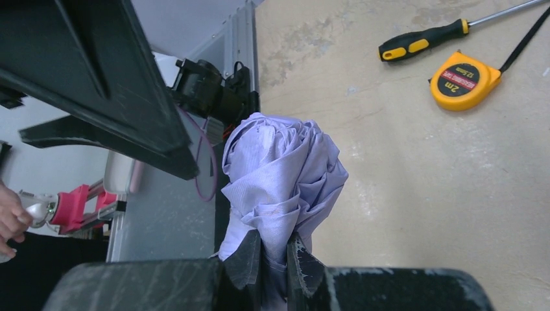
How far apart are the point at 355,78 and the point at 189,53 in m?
0.556

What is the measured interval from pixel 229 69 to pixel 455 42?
45.9 cm

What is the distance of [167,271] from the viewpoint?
0.035 meters

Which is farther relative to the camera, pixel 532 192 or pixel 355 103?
pixel 355 103

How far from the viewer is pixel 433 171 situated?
31.6 cm

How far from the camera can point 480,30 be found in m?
0.324

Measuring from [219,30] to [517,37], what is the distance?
634 mm

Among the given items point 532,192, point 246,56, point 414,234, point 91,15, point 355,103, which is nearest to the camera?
point 91,15

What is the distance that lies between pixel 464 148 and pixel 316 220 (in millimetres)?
247

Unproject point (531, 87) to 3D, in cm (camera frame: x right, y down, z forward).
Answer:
(25.2, -7.2, 27.8)

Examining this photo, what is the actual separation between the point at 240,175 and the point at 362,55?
1.181 feet

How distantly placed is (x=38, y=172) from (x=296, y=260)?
8.556 feet

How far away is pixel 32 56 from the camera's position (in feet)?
0.361

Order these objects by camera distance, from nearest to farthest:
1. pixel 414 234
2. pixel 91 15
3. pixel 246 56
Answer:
pixel 91 15, pixel 414 234, pixel 246 56

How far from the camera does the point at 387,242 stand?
1.075 feet

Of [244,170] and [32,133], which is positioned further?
[32,133]

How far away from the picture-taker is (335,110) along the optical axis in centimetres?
42.7

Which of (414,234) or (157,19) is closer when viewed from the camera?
(414,234)

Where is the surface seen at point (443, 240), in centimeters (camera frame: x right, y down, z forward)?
(17.1, 8.5, 29.1)

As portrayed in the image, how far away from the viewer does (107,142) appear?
0.200m

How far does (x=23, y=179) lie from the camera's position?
6.403 ft

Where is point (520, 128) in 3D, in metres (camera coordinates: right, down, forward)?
(0.238, -0.030, 0.275)

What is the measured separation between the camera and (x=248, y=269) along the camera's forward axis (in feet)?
0.279
